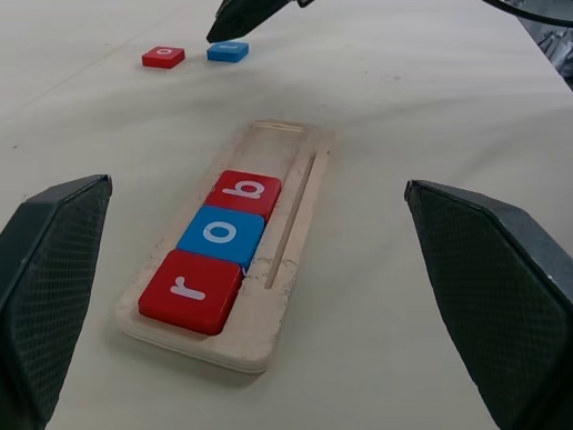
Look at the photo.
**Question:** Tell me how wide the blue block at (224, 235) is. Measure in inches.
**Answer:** Something like 1.3 inches.

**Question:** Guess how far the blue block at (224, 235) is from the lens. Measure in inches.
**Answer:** 7.8 inches or so.

